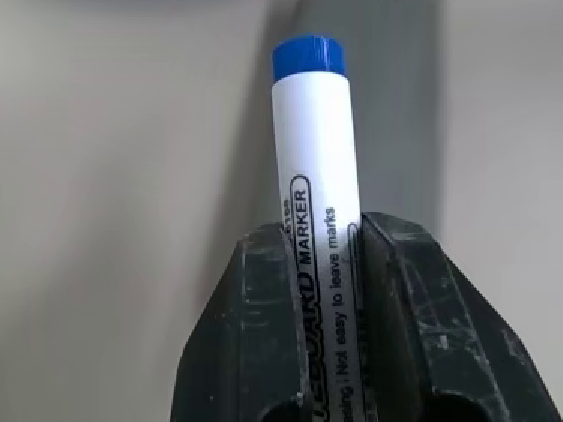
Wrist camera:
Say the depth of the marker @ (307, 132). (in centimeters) About 10.1 centimeters.
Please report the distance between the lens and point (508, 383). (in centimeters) About 6.4 centimeters.
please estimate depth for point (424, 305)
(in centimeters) About 7.1 centimeters.
